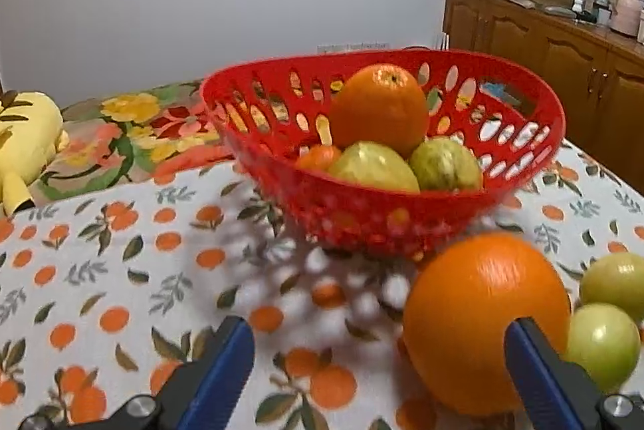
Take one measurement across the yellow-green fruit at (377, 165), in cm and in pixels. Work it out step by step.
Real span: about 4.8 cm
Edges: (337, 159), (411, 171)
Span in the image = sqrt((411 - 337)^2 + (171 - 159)^2) = 75 px
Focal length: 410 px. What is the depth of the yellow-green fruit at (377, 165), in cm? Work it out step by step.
Distance from the camera = focal length * real span / span in the image = 410 * 4.8 / 75 = 26.2 cm
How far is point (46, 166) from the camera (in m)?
0.708
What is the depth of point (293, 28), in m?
1.961
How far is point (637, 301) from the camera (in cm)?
21.0
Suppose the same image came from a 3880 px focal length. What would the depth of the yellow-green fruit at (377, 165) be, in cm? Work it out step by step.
Distance from the camera = focal length * real span / span in the image = 3880 * 4.8 / 75 = 248.3 cm
